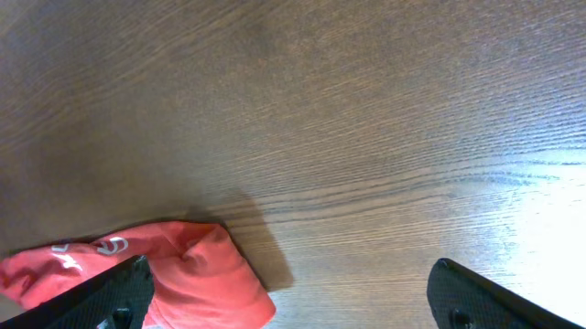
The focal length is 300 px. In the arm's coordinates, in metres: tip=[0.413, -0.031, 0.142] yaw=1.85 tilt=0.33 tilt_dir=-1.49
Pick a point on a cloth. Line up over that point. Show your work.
Cloth: at (211, 293)
Spot straight below the gripper: (355, 142)
Error right in the picture ≈ -0.116 m
Error up in the picture ≈ -0.149 m
Picture right, in the arm's axes = (cos(yaw), sin(yaw)) = (cos(1.85), sin(1.85)) = (-0.276, 0.961)
Picture up, in the arm's axes = (-sin(yaw), cos(yaw)) = (-0.961, -0.276)
Move = error right × picture right + error up × picture up = -0.116 × (-0.276, 0.961) + (-0.149) × (-0.961, -0.276) = (0.175, -0.070) m
New position = tip + move = (0.413, -0.031) + (0.175, -0.070) = (0.588, -0.101) m
Length of the move = √(0.175² + (-0.070)²) = 0.188 m
Lined up to begin with (within 0.02 m)? 0.188 ≥ 0.02, so no
